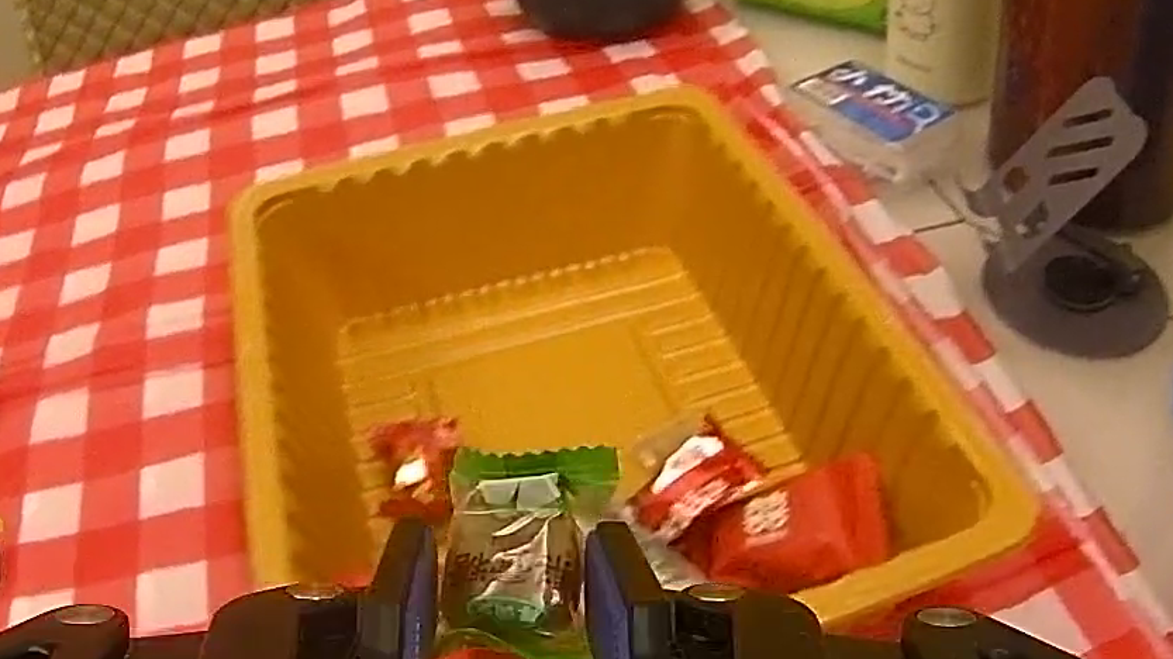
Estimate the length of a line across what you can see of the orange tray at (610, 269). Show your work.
Real size ~ 22.7 cm
Opposite edges: (236, 378), (924, 350)
Apparent size = sqrt((924 - 236)**2 + (378 - 350)**2) = 689 px
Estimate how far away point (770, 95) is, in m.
0.55
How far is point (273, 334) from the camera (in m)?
0.38
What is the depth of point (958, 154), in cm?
51.4
